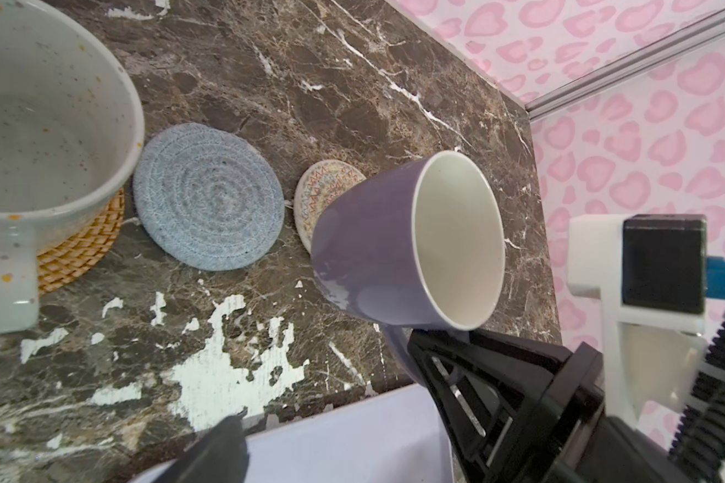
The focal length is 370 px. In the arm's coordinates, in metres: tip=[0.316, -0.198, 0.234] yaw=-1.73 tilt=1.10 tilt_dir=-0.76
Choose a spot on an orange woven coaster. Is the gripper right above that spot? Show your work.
Orange woven coaster: pixel (59, 271)
Going straight down, the gripper lands at: (151, 403)
Gap right in the picture ≈ -0.060 m
Gap up in the picture ≈ 0.067 m
Picture right, in the arm's axes = (cos(yaw), sin(yaw)) = (cos(-1.73), sin(-1.73)) = (-0.159, -0.987)
Picture up, in the arm's axes = (-sin(yaw), cos(yaw)) = (0.987, -0.159)
Move = gap right * picture right + gap up * picture up = -0.060 * (-0.159, -0.987) + 0.067 * (0.987, -0.159) = (0.076, 0.049) m
New position = tip + move = (0.316, -0.198) + (0.076, 0.049) = (0.392, -0.149) m
Length of the move = sqrt(0.076^2 + 0.049^2) = 0.090 m
Lined up (within 0.02 m)? 0.090 >= 0.02, so no
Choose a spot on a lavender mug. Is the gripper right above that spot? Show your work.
Lavender mug: pixel (407, 242)
Going straight down, the gripper lands at: (151, 403)
Gap right in the picture ≈ 0.035 m
Gap up in the picture ≈ 0.066 m
Picture right, in the arm's axes = (cos(yaw), sin(yaw)) = (cos(-1.73), sin(-1.73)) = (-0.159, -0.987)
Picture up, in the arm's axes = (-sin(yaw), cos(yaw)) = (0.987, -0.159)
Move = gap right * picture right + gap up * picture up = 0.035 * (-0.159, -0.987) + 0.066 * (0.987, -0.159) = (0.060, -0.045) m
New position = tip + move = (0.316, -0.198) + (0.060, -0.045) = (0.376, -0.243) m
Length of the move = sqrt(0.060^2 + (-0.045)^2) = 0.075 m
Lined up (within 0.02 m)? 0.075 >= 0.02, so no
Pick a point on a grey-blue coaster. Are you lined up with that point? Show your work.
Grey-blue coaster: pixel (209, 200)
Going straight down, the gripper lands at: (151, 403)
Gap right in the picture ≈ 0.007 m
Gap up in the picture ≈ 0.131 m
Picture right, in the arm's axes = (cos(yaw), sin(yaw)) = (cos(-1.73), sin(-1.73)) = (-0.159, -0.987)
Picture up, in the arm's axes = (-sin(yaw), cos(yaw)) = (0.987, -0.159)
Move = gap right * picture right + gap up * picture up = 0.007 * (-0.159, -0.987) + 0.131 * (0.987, -0.159) = (0.128, -0.028) m
New position = tip + move = (0.316, -0.198) + (0.128, -0.028) = (0.444, -0.226) m
Length of the move = sqrt(0.128^2 + (-0.028)^2) = 0.131 m
Lined up (within 0.02 m)? 0.131 >= 0.02, so no
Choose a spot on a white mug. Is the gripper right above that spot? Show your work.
White mug: pixel (22, 109)
Going straight down, the gripper lands at: (151, 403)
Gap right in the picture ≈ -0.097 m
Gap up in the picture ≈ 0.148 m
Picture right, in the arm's axes = (cos(yaw), sin(yaw)) = (cos(-1.73), sin(-1.73)) = (-0.159, -0.987)
Picture up, in the arm's axes = (-sin(yaw), cos(yaw)) = (0.987, -0.159)
Move = gap right * picture right + gap up * picture up = -0.097 * (-0.159, -0.987) + 0.148 * (0.987, -0.159) = (0.161, 0.072) m
New position = tip + move = (0.316, -0.198) + (0.161, 0.072) = (0.477, -0.126) m
Length of the move = sqrt(0.161^2 + 0.072^2) = 0.176 m
Lined up (within 0.02 m)? 0.176 >= 0.02, so no
